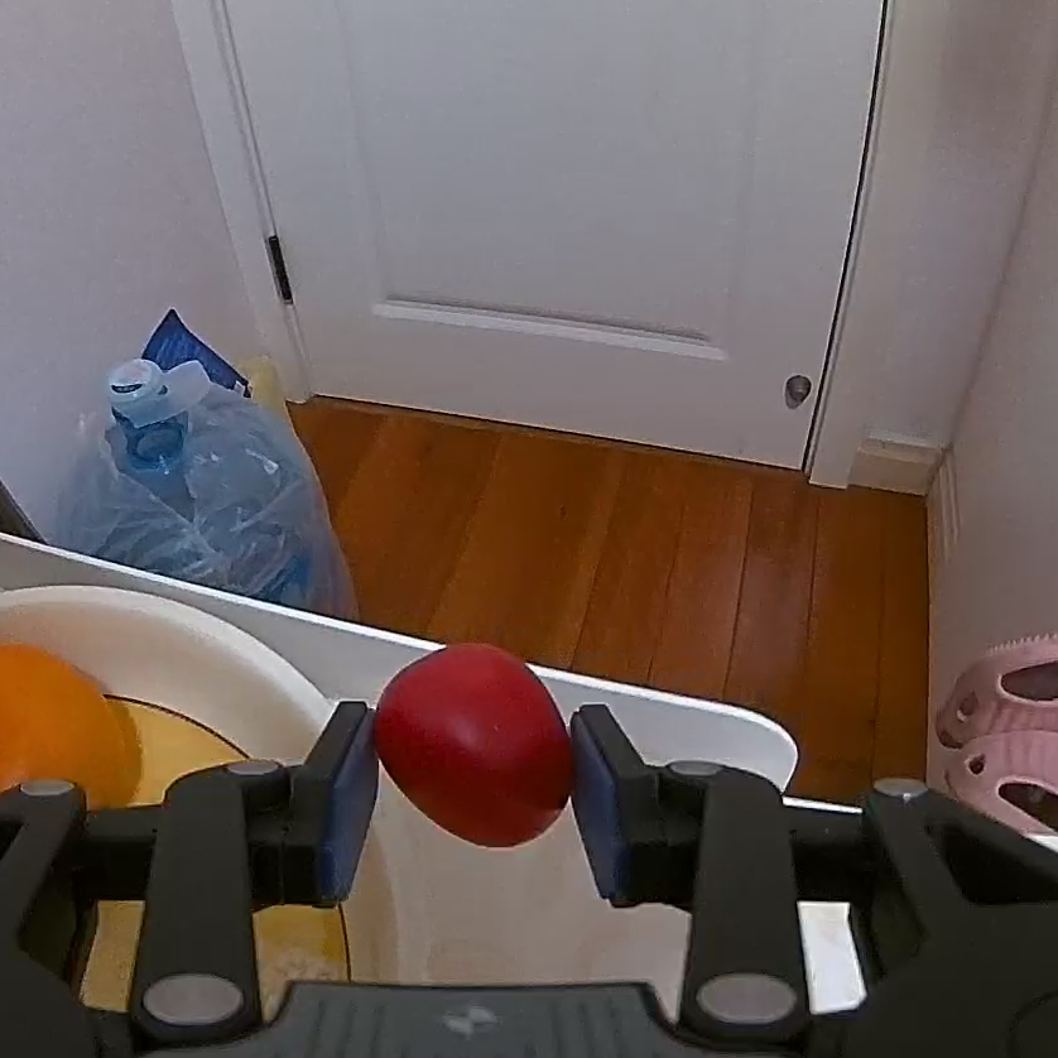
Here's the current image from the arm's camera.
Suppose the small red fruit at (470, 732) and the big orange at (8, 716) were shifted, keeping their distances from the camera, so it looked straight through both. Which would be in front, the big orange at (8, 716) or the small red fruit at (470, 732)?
The small red fruit.

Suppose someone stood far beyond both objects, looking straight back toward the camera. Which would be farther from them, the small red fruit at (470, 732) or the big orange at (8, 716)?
The small red fruit.

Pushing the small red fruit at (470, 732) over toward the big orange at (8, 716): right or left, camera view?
Left.

